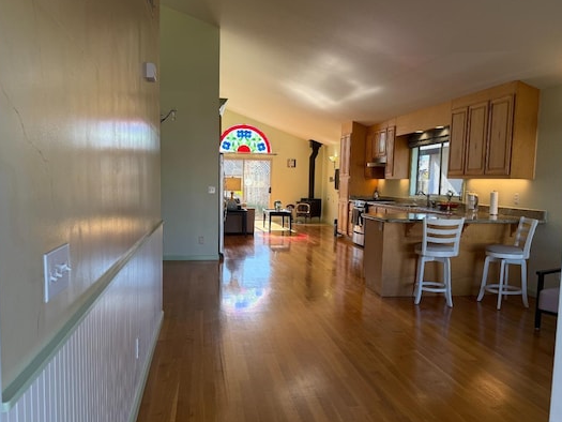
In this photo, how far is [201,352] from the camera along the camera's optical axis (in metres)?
3.31

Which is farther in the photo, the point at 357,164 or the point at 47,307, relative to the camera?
the point at 357,164

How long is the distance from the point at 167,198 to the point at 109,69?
213 inches

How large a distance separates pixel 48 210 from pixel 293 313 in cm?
349

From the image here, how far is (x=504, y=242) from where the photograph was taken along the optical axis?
17.3 ft

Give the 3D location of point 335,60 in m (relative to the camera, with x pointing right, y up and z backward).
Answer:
(0.74, 2.03, -6.02)

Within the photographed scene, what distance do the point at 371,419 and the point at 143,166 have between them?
6.79 ft

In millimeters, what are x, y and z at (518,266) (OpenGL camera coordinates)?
(2844, -662, -5250)

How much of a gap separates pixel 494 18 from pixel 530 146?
1.94m

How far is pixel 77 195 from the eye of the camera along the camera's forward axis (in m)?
1.35

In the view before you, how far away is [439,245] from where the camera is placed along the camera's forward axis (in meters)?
4.81

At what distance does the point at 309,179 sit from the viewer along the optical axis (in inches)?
548

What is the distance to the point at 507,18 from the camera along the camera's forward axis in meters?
3.69

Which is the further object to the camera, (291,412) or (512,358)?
(512,358)

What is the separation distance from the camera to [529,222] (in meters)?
4.78

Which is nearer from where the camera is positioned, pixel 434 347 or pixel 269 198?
pixel 434 347

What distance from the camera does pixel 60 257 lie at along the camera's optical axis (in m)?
1.16

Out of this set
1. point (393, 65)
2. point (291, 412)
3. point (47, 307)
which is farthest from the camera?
point (393, 65)

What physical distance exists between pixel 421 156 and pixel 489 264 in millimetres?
3293

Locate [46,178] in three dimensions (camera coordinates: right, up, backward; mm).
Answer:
(-569, 79, -1070)

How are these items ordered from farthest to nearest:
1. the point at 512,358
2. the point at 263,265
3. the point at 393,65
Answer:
the point at 263,265, the point at 393,65, the point at 512,358

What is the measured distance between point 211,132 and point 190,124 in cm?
35

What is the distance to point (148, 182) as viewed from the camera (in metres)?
3.10
